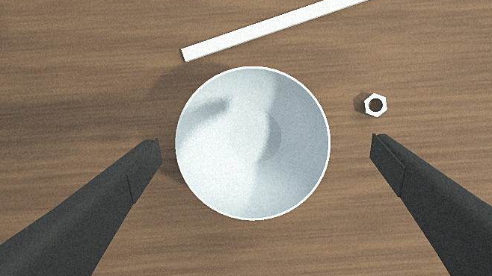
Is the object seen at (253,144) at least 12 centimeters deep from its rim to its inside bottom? no
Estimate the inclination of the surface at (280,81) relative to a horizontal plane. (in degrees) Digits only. 71
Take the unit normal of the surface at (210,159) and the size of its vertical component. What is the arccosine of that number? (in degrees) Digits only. 53
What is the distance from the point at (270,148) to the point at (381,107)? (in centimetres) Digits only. 11
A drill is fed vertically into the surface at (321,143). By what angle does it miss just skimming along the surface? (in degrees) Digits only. 16
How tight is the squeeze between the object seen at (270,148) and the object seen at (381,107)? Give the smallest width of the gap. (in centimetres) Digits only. 6
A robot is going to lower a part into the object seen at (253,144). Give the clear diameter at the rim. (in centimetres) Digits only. 11
